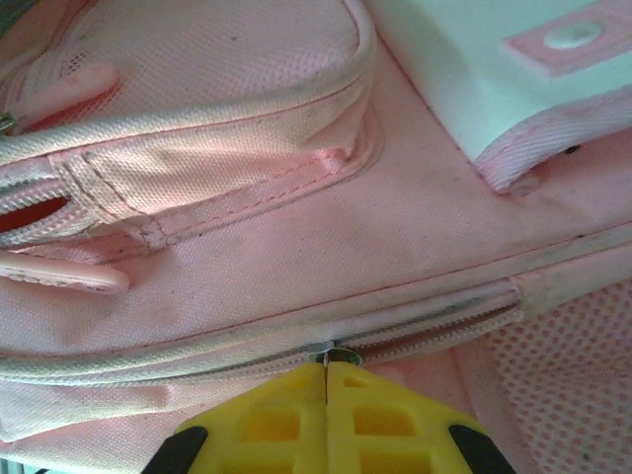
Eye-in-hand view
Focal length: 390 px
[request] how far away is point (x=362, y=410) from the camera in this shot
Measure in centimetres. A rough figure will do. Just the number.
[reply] 7
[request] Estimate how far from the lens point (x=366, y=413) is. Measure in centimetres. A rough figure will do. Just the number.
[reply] 7
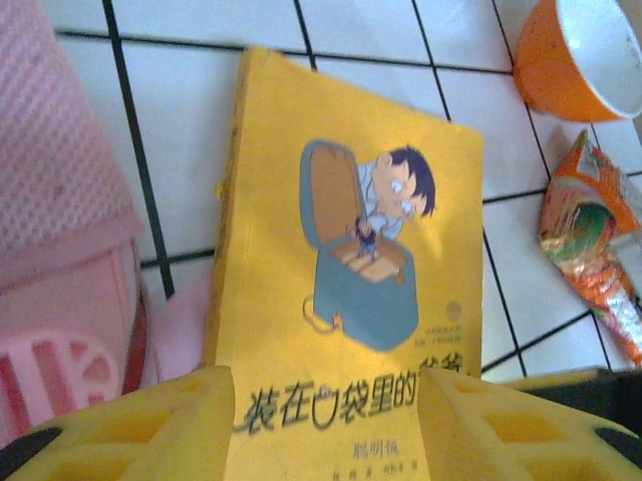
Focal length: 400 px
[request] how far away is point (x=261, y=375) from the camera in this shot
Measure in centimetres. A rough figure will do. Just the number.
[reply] 15
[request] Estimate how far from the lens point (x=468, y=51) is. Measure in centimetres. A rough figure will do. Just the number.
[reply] 30
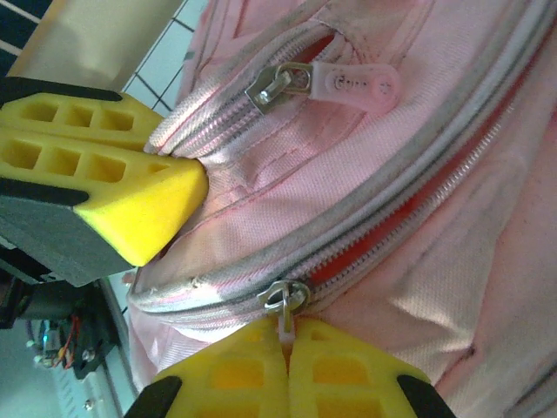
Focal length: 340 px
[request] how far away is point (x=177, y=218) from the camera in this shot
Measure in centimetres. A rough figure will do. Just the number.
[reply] 11
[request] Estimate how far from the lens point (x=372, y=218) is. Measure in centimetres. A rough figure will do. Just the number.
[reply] 9
